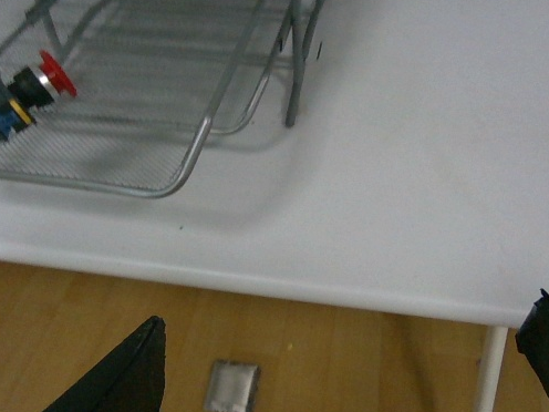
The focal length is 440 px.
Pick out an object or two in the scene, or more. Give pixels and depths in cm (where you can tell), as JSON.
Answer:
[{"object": "table leg", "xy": [485, 402], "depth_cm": 75.0}, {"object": "rack", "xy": [204, 114]}]

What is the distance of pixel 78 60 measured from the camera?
513mm

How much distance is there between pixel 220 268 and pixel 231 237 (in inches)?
1.17

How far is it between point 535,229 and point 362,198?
14.4cm

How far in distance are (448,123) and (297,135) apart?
153 millimetres

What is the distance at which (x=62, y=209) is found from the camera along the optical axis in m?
0.396

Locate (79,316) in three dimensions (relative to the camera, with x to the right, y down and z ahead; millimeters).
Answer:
(-546, 309, 1241)

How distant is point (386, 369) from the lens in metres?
1.062

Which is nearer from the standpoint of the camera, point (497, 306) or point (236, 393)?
point (497, 306)

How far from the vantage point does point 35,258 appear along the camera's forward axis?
37.5 cm

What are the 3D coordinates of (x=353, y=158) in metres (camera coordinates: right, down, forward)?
(0.075, -0.044, 0.415)

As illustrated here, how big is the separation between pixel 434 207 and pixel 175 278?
0.225 m

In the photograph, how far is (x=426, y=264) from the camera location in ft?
1.119

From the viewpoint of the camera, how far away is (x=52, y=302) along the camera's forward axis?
127.2cm

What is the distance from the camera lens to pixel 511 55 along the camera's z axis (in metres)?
0.502

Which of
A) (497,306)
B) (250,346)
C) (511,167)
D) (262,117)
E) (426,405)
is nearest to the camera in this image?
(497,306)

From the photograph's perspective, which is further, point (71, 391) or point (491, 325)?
point (491, 325)

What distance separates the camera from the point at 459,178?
0.393 meters
